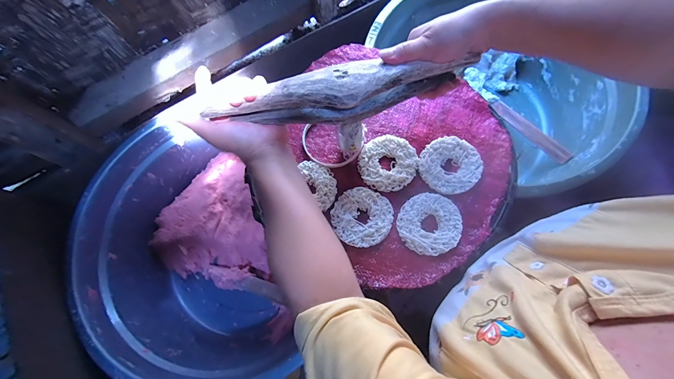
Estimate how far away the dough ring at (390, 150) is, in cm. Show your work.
Opposite edges: (357, 163), (417, 163)
Physical size ≈ 8.4 cm
Size in pixels = 417 − 357 = 60 px
Focal length ≈ 290 px
Distance from the camera = focal length × physical size / size in pixels = 290 × 8.4 / 60 = 40.6 cm
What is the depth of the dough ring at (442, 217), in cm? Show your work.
Opposite edges: (396, 225), (462, 225)
Physical size ≈ 8.5 cm
Size in pixels = 462 − 396 = 66 px
Distance from the camera = focal length × physical size / size in pixels = 290 × 8.5 / 66 = 37.3 cm
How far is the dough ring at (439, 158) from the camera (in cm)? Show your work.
Opposite edges: (418, 165), (483, 165)
Physical size ≈ 8.9 cm
Size in pixels = 483 − 418 = 65 px
Distance from the camera = focal length × physical size / size in pixels = 290 × 8.9 / 65 = 39.7 cm
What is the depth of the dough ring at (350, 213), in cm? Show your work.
Opposite edges: (330, 217), (393, 217)
Physical size ≈ 8.2 cm
Size in pixels = 393 − 330 = 63 px
Distance from the camera = focal length × physical size / size in pixels = 290 × 8.2 / 63 = 37.7 cm
